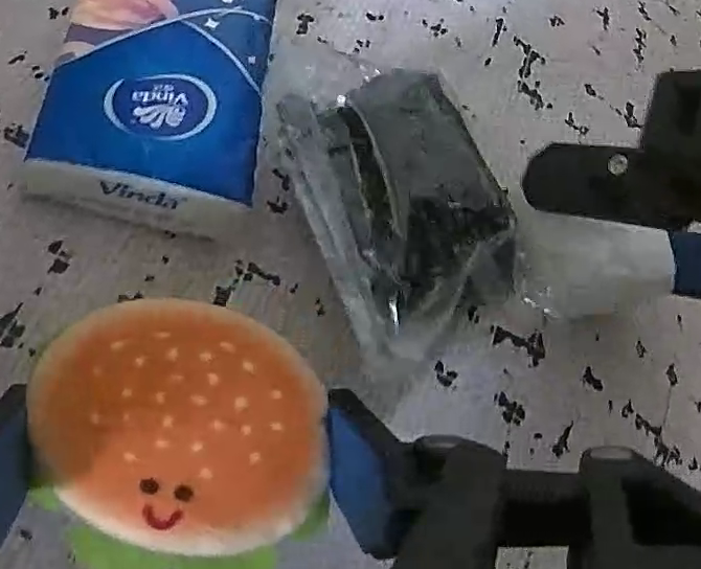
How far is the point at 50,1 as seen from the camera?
7.40 inches

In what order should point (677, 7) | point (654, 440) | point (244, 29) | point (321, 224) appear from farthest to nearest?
point (677, 7) → point (654, 440) → point (244, 29) → point (321, 224)

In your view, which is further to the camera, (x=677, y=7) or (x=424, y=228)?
(x=677, y=7)

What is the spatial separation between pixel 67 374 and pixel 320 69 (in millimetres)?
124

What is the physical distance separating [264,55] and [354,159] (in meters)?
0.039

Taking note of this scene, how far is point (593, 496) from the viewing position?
89 mm

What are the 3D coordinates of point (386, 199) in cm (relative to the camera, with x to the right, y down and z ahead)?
(0.8, -1.7, 16.1)

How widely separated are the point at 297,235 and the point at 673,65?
0.201 metres

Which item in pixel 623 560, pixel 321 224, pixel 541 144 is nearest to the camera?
pixel 623 560

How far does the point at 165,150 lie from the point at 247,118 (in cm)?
2.1

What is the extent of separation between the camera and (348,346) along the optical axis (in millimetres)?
182

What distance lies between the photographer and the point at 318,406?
0.127 metres

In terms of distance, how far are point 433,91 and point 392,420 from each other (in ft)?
0.253

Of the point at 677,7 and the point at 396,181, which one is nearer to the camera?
the point at 396,181

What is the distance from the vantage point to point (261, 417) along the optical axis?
0.121 m

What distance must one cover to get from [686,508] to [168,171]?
118 millimetres

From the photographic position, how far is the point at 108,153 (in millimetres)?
155

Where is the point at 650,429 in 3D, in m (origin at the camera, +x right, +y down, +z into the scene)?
(0.090, 0.043, 0.217)

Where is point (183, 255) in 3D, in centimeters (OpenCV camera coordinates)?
(-3.8, -0.6, 17.4)

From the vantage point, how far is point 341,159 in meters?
0.163

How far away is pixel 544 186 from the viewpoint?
16.3 cm

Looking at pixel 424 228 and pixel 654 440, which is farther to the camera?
pixel 654 440

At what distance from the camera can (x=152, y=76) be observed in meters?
0.165
